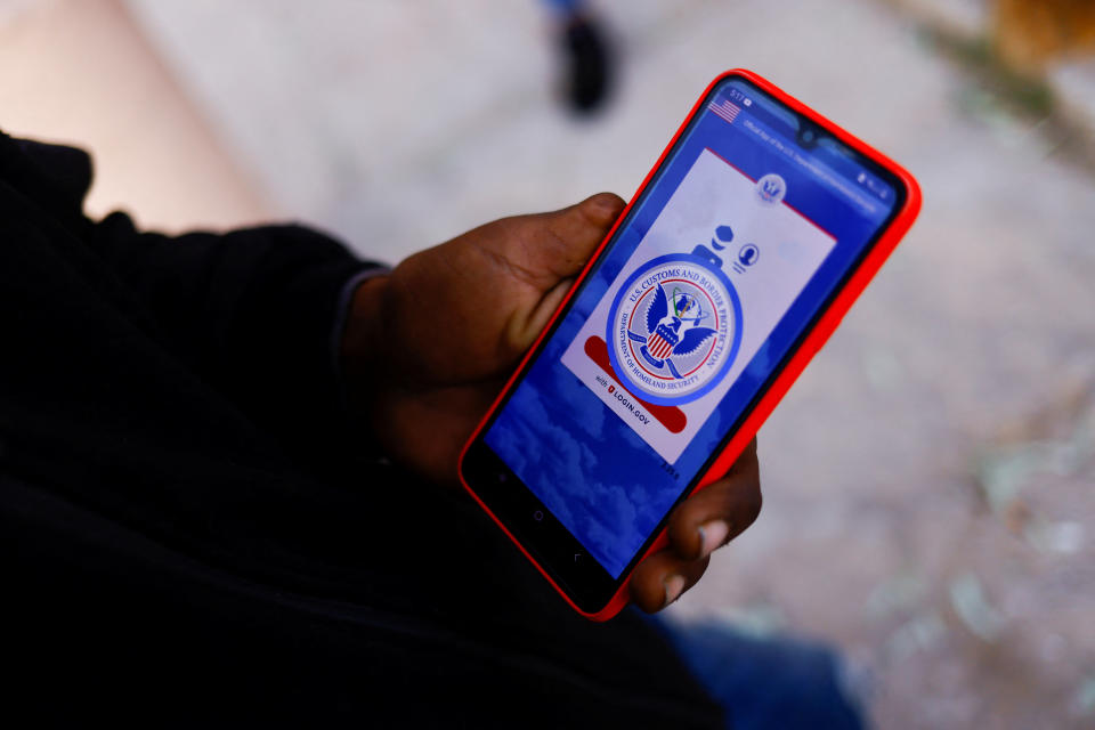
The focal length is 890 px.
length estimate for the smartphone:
17.0 cm
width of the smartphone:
7.5 cm
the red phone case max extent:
15.7 cm
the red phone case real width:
6.8 cm
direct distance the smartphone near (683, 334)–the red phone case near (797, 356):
3.7 cm
